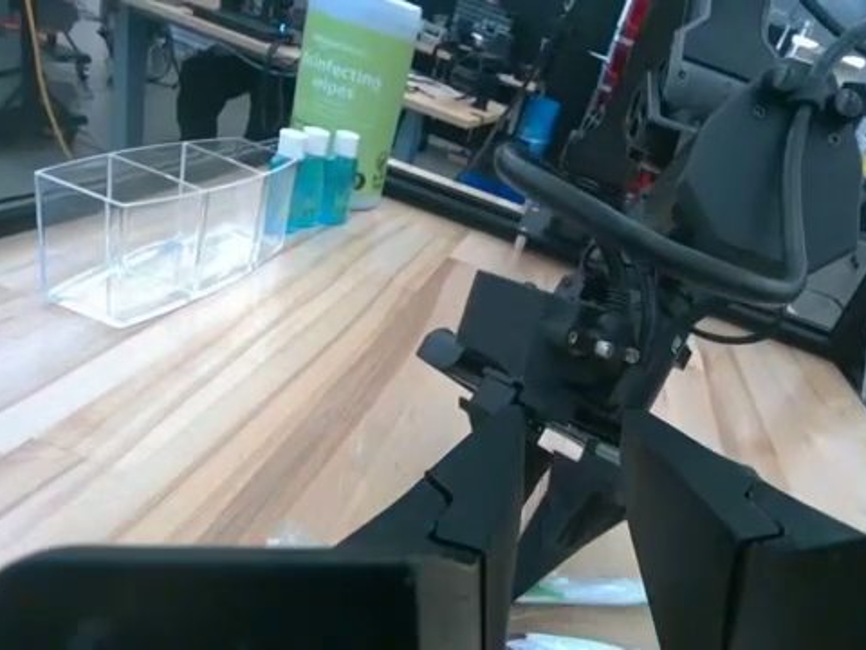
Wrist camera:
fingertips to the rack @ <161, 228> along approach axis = 25 cm
